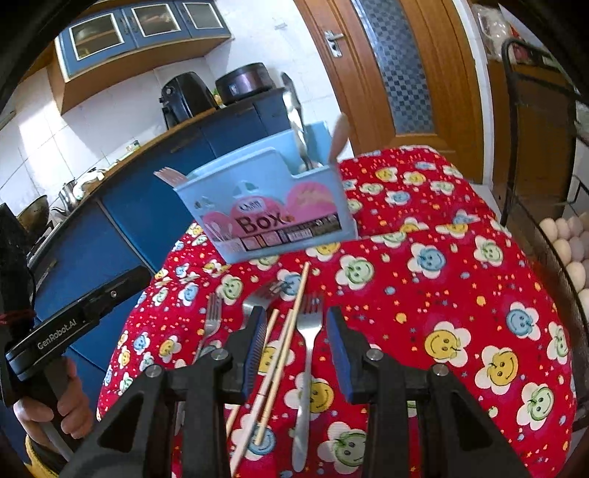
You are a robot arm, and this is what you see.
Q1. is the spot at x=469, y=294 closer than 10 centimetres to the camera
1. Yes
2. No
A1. 2.

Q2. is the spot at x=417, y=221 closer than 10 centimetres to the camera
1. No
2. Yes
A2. 1.

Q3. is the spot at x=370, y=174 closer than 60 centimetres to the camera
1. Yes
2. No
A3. 1.

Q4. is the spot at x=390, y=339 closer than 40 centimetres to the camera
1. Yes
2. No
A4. 1.

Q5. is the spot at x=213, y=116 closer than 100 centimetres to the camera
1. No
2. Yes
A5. 2.

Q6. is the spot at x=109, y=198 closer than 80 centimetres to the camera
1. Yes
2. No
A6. 1.

